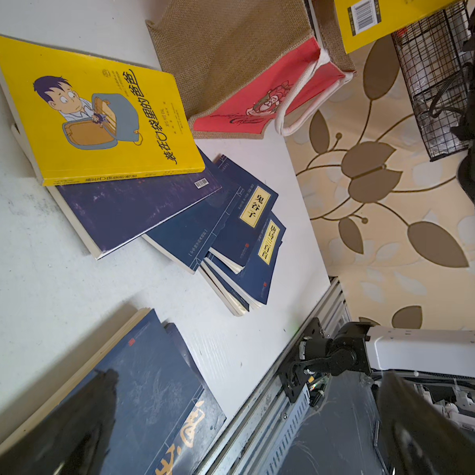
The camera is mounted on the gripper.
Lining my fingers up with the dark book seen at 184,236 takes a sideways move of 9 cm to the left.
To line the gripper up with the canvas bag seen at 247,61, it should move 0 cm to the left and 13 cm up.
For the fingertips to be even with the dark book seen at 184,236, the arm must advance 26 cm.
Measured from the fingertips, the yellow label seen at 253,211 is 38 cm away.
The approach depth from the fingertips to the canvas bag seen at 247,61 is about 37 cm.
